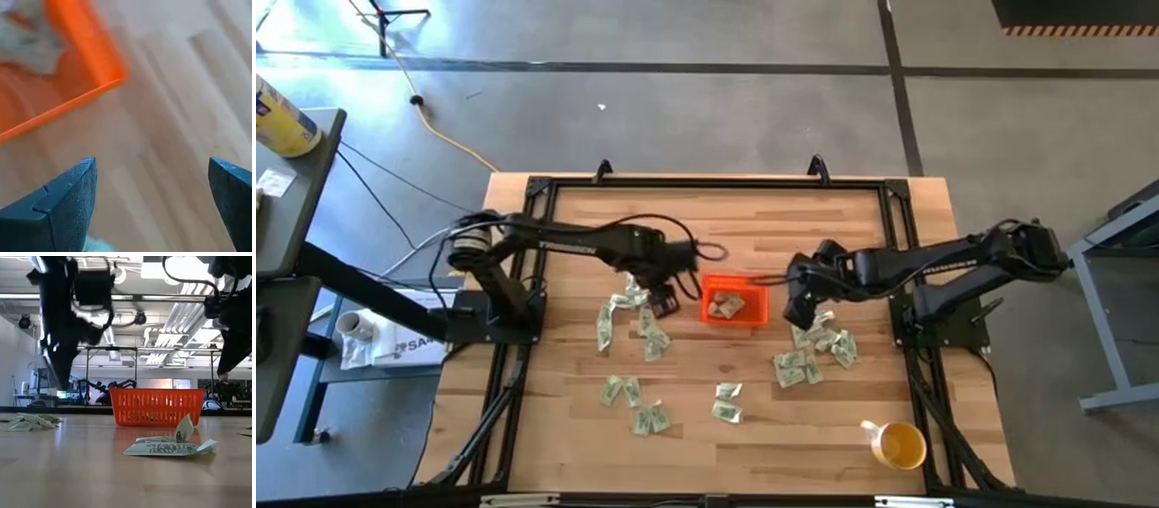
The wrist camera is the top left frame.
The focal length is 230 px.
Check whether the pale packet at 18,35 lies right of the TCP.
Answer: no
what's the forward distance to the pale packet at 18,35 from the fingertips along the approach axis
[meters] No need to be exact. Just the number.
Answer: 0.11
